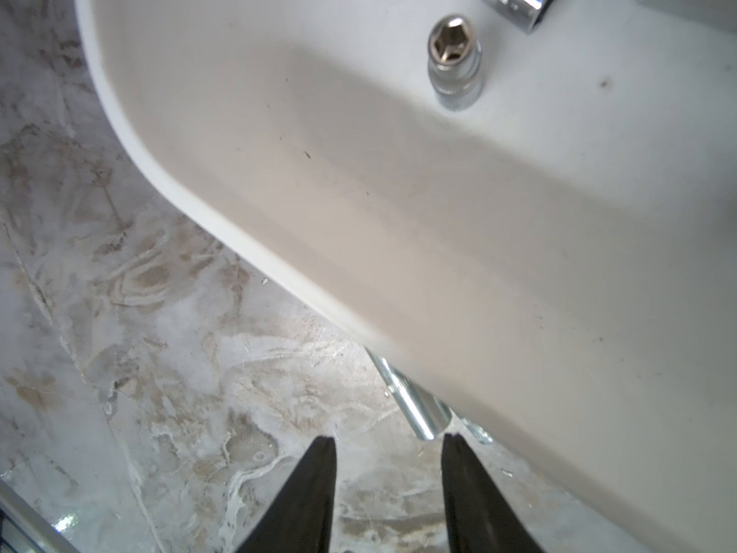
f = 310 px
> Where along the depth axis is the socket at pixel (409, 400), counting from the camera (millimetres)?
121
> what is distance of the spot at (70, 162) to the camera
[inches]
7.4
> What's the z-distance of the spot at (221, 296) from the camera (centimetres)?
16.5
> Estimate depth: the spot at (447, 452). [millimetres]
89
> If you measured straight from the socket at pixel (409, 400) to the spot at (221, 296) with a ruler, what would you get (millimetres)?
108
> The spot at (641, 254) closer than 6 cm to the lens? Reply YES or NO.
NO
